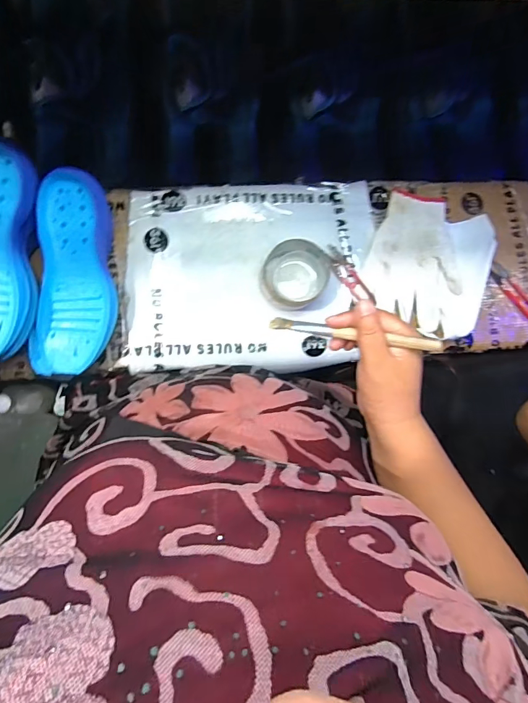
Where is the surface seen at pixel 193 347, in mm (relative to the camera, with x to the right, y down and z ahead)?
(-93, -6, 545)

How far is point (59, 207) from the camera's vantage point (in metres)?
0.475

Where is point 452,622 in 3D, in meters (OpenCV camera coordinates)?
(0.098, 0.141, 0.229)

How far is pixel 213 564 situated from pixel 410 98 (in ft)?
2.347

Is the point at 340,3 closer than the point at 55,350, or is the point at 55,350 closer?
the point at 55,350

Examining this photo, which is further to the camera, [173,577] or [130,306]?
[130,306]

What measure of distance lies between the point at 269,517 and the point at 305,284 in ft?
1.153

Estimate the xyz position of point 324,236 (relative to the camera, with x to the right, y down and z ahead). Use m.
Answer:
(0.085, -0.163, 0.584)

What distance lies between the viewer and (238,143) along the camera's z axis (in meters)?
0.614

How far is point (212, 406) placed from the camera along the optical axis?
0.390 meters

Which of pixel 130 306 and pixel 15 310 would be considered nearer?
pixel 15 310

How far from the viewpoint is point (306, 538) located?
0.812 ft

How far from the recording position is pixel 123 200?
545mm

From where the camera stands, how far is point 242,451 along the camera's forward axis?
0.354m

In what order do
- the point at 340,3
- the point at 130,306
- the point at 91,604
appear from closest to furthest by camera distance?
the point at 91,604, the point at 130,306, the point at 340,3

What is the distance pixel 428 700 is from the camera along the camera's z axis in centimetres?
20.3

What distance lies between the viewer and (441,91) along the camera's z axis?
2.141 feet

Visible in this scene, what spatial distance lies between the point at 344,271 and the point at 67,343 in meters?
0.371

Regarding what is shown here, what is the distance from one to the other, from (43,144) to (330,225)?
1.394ft

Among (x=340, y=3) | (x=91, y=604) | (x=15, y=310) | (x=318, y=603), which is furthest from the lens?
(x=340, y=3)

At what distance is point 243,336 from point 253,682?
1.329 ft

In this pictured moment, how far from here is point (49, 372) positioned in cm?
49.2

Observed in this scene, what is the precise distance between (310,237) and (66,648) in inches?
20.39
